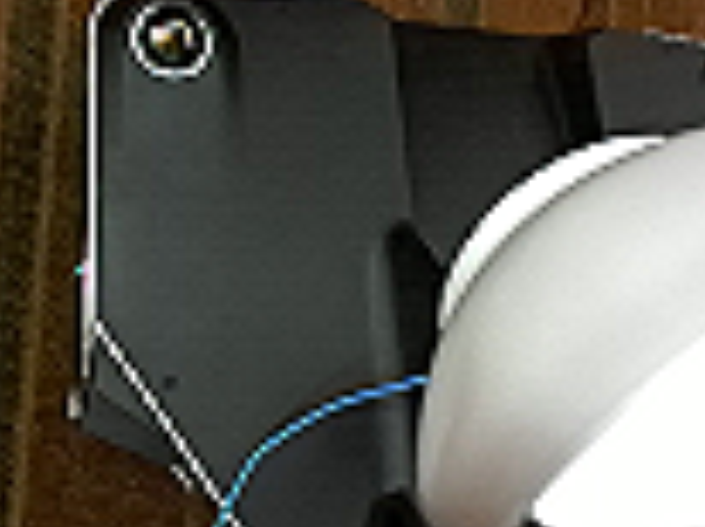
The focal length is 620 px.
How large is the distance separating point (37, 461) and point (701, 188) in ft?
2.35

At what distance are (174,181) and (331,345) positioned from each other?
0.15m

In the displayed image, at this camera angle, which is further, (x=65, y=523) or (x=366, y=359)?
(x=65, y=523)

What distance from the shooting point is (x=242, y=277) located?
0.41 meters

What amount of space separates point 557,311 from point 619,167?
0.05m

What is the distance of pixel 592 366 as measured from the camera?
0.319ft

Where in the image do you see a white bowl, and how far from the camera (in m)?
(681,345), 0.090 m

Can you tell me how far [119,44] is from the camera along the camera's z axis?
40.4 centimetres

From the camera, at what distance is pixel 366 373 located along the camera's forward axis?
1.384ft

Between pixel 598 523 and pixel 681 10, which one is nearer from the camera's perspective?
pixel 598 523

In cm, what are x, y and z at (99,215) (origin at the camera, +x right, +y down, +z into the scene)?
(-16.1, -3.0, 38.9)

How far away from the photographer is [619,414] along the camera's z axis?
0.09 metres

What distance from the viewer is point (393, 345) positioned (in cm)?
42.2

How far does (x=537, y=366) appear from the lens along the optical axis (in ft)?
0.34

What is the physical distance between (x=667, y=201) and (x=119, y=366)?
1.125 ft

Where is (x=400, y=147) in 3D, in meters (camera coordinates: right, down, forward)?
(0.036, -0.088, 0.468)

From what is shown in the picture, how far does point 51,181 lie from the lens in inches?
26.65

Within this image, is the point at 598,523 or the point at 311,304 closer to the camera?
the point at 598,523
